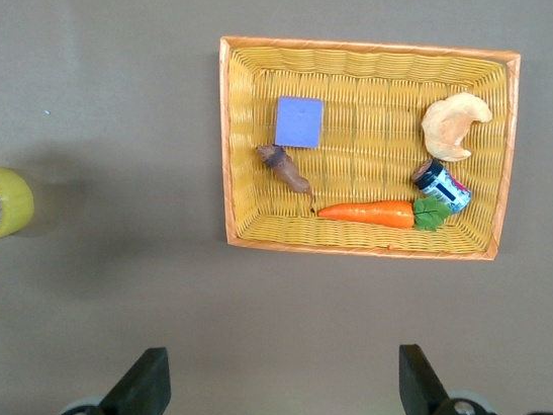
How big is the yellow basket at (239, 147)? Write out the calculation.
Physical size ≈ 39.3 cm
Edges: (222, 142), (511, 157)
Size in pixels = √((511 - 222)² + (157 - 142)²) = 289 px
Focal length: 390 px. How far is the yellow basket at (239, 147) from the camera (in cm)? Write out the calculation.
Depth = focal length · physical size / size in pixels = 390 · 39.3 / 289 = 53.0 cm
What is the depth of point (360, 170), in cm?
59.8
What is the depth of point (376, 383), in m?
0.678
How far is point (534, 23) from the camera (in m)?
0.551
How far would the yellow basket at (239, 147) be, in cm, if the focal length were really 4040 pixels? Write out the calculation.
Depth = focal length · physical size / size in pixels = 4040 · 39.3 / 289 = 549.4 cm
